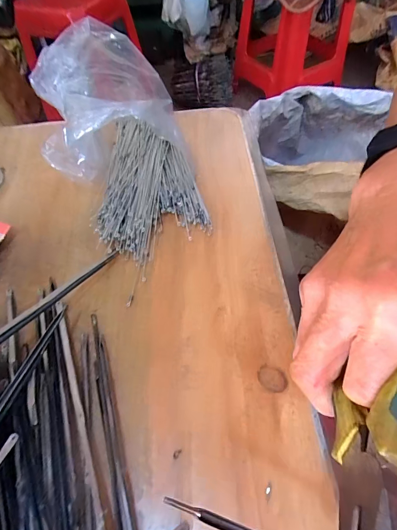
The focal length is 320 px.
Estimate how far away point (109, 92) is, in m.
0.273
